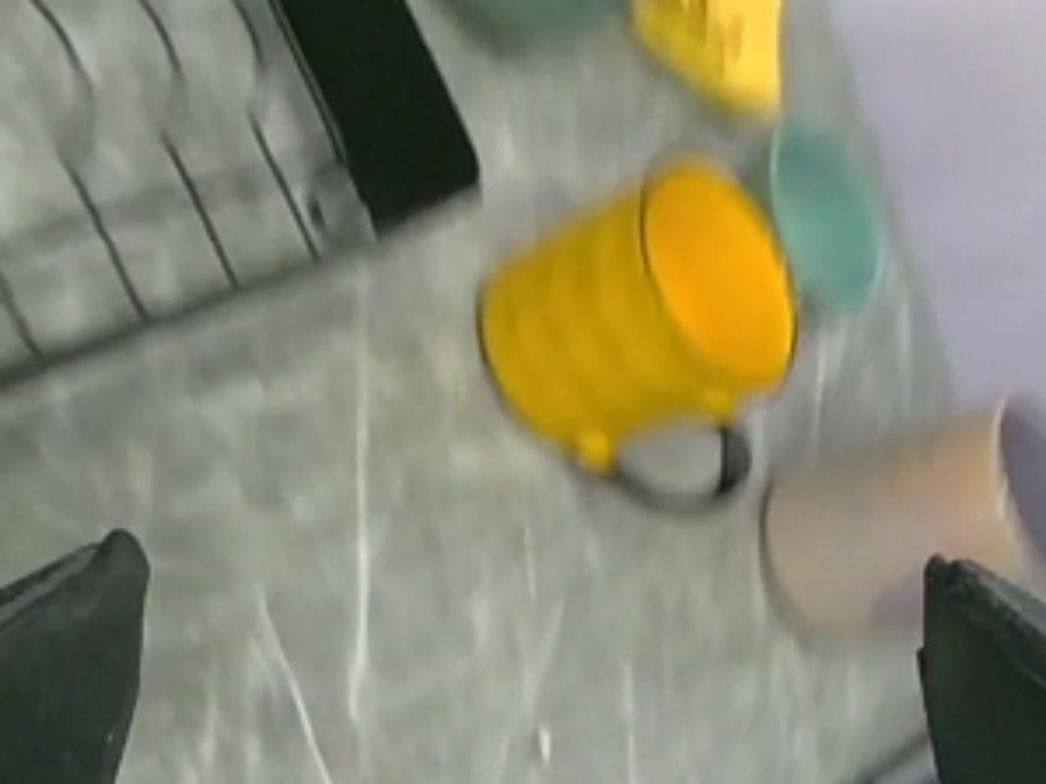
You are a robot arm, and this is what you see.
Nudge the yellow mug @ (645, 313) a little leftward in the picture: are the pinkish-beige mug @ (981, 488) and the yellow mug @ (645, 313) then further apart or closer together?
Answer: further apart
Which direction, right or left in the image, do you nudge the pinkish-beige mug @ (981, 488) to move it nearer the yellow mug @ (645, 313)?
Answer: left
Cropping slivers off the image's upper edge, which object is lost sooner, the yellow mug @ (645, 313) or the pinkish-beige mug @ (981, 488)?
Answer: the yellow mug
